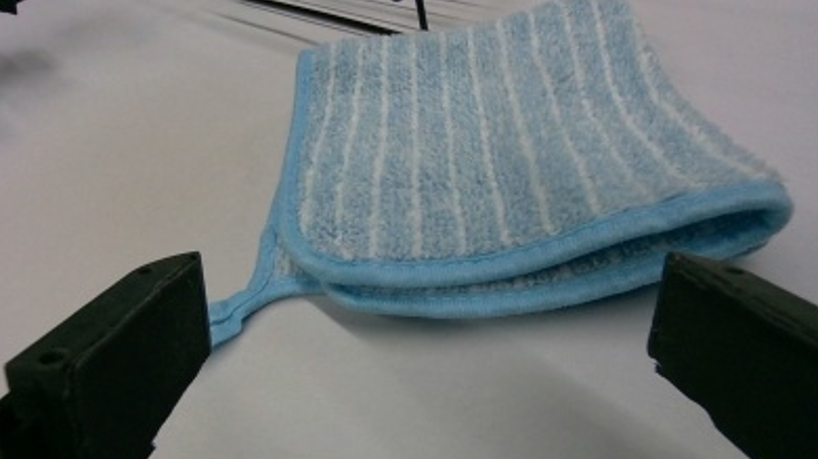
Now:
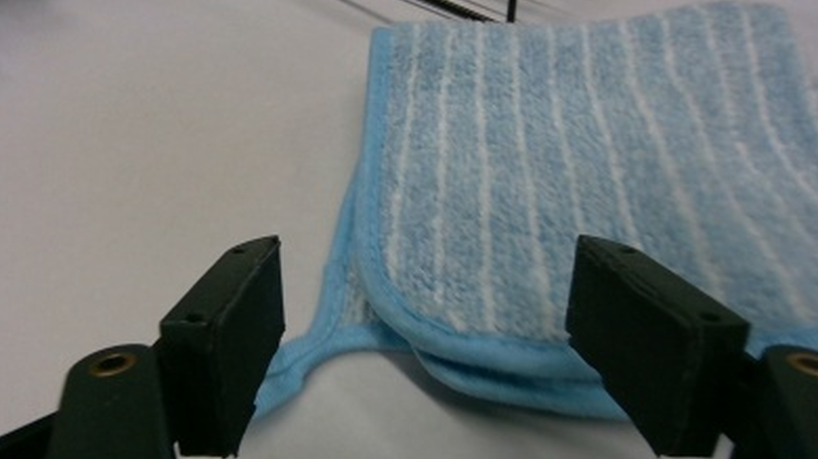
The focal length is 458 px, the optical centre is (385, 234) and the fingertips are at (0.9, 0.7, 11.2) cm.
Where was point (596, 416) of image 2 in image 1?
[460, 316]
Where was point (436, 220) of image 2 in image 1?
[339, 186]
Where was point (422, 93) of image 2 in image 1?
[339, 95]
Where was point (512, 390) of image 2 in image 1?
[393, 303]
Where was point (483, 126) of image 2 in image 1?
[386, 114]
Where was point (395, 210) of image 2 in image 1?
[308, 183]
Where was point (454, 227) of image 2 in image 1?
[351, 188]
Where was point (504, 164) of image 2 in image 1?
[398, 139]
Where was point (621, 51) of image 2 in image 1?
[497, 42]
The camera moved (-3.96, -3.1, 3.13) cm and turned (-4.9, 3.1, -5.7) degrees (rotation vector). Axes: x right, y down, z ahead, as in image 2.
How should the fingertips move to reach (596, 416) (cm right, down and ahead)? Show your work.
Match in image 1: (460, 316)
Lens distortion: small
Without the rotation = (460, 316) rotated by (4.9, -3.1, 5.7) degrees = (428, 281)
Disparity in x = 428 − 596 = -168 px
Pixels from centre = 428 − 385 = 43 px
Depth = (focal length × move right − pixels from centre × move ahead) ÷ disparity = (458 × (-3.96) − 43 × 3.13) ÷ (-168) = (-1813.68 − 134.59) ÷ (-168) = -1948.27 ÷ (-168) = 11.6 cm
Right of the camera = (x − centre x) × depth ÷ focal length = (596 − 385) × 11.6 ÷ 458 = 5.3 cm
Down from the camera = (y − centre y) × depth ÷ focal length = (416 − 234) × 11.6 ÷ 458 = 4.6 cm
Offset = (right, down, depth) − fingertips = (5.3, 4.6, 11.6) − (0.9, 0.7, 11.2) = (4.4, 3.9, 0.4) cm
Would the fingertips close on that exact spot? no
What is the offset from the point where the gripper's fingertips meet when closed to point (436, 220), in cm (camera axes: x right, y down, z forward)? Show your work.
Match in image 1: (339, 186)
Lens distortion: small
Without the rotation = (339, 186) rotated by (4.9, -3.1, 5.7) degrees = (320, 140)
Disparity in x = 320 − 436 = -116 px
Pixels from centre = 320 − 385 = -65 px
Depth = (focal length × move right − pixels from centre × move ahead) ÷ disparity = (458 × (-3.96) − (-65) × 3.13) ÷ (-116) = (-1813.68 − (-203.45)) ÷ (-116) = -1610.23 ÷ (-116) = 13.9 cm
Right of the camera = (x − centre x) × depth ÷ focal length = (436 − 385) × 13.9 ÷ 458 = 1.5 cm
Down from the camera = (y − centre y) × depth ÷ focal length = (220 − 234) × 13.9 ÷ 458 = -0.4 cm
Offset = (right, down, depth) − fingertips = (1.5, -0.4, 13.9) − (0.9, 0.7, 11.2) = (0.6, -1.1, 2.7) cm
Would the fingertips close on that exact spot? no
